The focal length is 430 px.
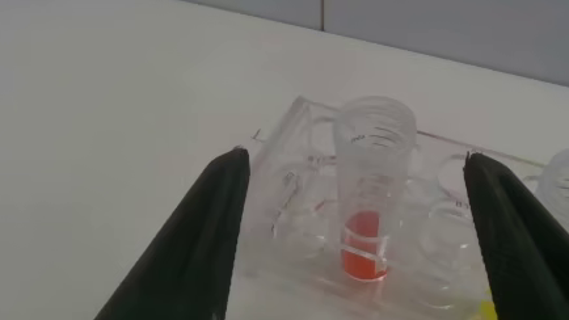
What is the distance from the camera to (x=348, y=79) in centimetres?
36.9

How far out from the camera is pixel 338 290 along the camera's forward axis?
0.778ft

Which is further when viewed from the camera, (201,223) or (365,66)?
(365,66)

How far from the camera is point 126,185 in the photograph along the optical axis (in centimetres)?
30.4

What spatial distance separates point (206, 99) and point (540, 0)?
0.273 meters

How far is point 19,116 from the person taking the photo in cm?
36.3

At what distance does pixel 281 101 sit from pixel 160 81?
0.109 meters

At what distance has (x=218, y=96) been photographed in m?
0.363

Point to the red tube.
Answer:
[370, 194]

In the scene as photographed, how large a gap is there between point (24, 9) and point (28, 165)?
0.796ft

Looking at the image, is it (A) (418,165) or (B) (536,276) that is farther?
(A) (418,165)

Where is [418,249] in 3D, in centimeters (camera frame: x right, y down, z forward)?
(7.7, 5.1, 23.5)

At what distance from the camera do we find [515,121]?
12.65 inches

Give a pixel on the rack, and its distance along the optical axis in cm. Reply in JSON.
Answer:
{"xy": [298, 129], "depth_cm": 33.0}

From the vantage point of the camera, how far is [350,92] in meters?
0.357

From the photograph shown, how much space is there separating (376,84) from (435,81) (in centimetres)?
5.1

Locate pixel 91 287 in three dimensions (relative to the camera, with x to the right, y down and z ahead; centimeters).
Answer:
(-11.2, 7.4, 25.2)

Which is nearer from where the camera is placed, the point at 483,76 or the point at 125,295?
the point at 125,295

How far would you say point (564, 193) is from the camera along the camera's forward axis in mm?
136
